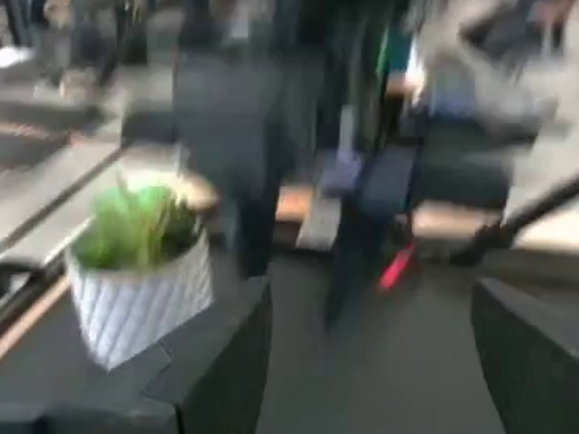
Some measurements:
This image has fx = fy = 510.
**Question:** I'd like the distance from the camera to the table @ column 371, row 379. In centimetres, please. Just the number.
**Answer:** 51.8

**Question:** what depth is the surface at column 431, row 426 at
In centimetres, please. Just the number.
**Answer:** 46.9

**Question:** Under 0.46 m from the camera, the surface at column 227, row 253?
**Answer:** No.

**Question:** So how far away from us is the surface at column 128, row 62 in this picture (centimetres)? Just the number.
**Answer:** 426.3

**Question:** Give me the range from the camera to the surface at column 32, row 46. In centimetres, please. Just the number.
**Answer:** 402.4

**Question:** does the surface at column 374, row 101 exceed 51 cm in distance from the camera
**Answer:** No.

